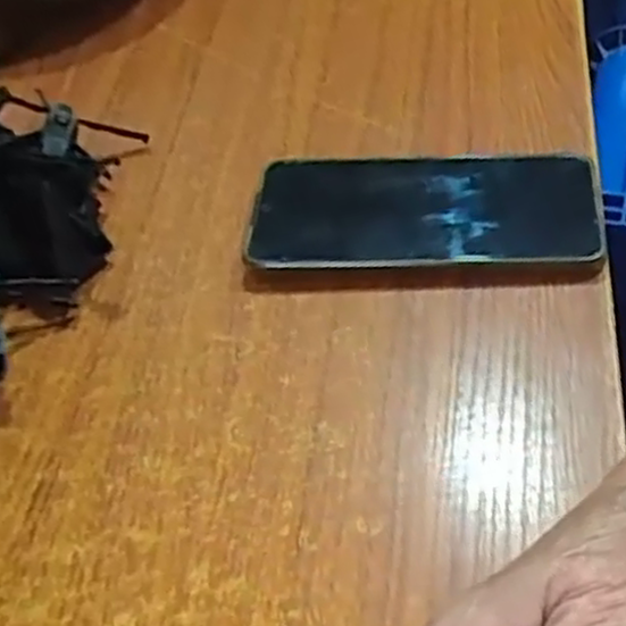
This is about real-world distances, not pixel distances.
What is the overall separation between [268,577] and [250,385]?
0.292ft

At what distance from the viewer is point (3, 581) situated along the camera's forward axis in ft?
1.05

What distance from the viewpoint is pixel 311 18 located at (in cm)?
56.6

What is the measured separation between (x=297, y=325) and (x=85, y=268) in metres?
0.11

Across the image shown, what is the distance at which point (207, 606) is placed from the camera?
0.30 meters

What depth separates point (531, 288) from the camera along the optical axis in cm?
38.1

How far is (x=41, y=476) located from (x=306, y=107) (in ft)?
0.84

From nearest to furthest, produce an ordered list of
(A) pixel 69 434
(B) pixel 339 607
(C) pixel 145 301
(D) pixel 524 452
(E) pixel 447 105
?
(B) pixel 339 607 < (D) pixel 524 452 < (A) pixel 69 434 < (C) pixel 145 301 < (E) pixel 447 105

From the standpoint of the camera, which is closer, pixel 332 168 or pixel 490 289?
pixel 490 289

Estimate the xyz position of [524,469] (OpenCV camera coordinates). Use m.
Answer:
(0.081, 0.060, 0.320)

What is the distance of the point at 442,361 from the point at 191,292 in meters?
0.12

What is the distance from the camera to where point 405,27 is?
1.747ft

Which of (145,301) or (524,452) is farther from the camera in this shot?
(145,301)

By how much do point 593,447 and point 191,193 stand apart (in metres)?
0.25

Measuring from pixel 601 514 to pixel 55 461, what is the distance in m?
0.24

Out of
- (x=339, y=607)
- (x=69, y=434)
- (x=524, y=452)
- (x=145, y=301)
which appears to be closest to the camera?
(x=339, y=607)

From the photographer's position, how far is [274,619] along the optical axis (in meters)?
0.29

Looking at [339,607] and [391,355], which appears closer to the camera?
[339,607]

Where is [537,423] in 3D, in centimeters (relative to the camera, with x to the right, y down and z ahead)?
(9.0, 4.4, 33.3)

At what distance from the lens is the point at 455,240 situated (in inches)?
15.45

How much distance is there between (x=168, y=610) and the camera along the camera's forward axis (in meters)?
0.30

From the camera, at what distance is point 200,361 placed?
380 millimetres

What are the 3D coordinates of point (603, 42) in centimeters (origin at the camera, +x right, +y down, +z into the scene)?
(29.1, -27.0, 85.7)
